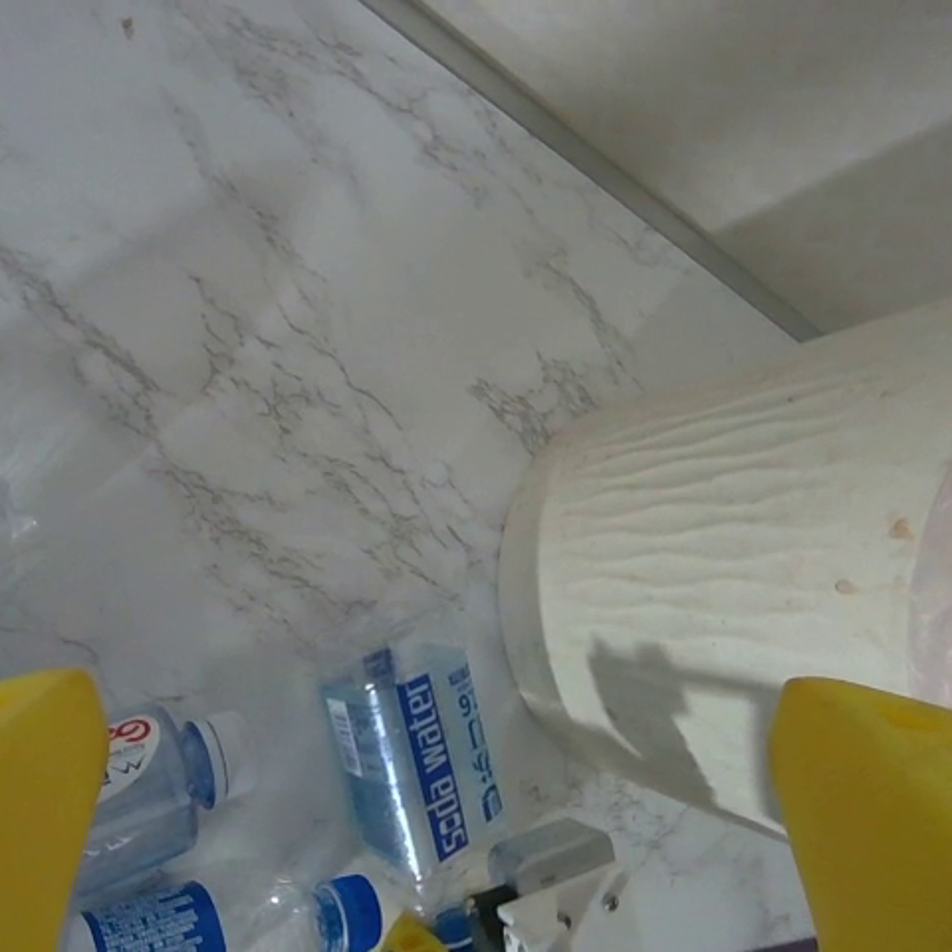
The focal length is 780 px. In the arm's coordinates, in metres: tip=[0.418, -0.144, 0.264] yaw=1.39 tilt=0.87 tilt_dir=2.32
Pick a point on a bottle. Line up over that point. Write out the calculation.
Bottle: pixel (215, 923)
Going straight down, the gripper lands at: (64, 622)
Error right in the image: about 0.049 m
Error up in the image: about -0.105 m
Image right, in the arm's axes = (cos(yaw), sin(yaw)) = (cos(1.39), sin(1.39)) = (0.180, 0.984)
Image up, in the arm's axes = (-sin(yaw), cos(yaw)) = (-0.984, 0.180)
Move = error right * image right + error up * image up = 0.049 * (0.180, 0.984) + (-0.105) * (-0.984, 0.180) = (0.112, 0.029) m
Target = tip + move = (0.418, -0.144) + (0.112, 0.029) = (0.530, -0.115) m
Length of the move = sqrt(0.112^2 + 0.029^2) = 0.116 m
Lined up already (within 0.02 m)? 0.116 >= 0.02, so no
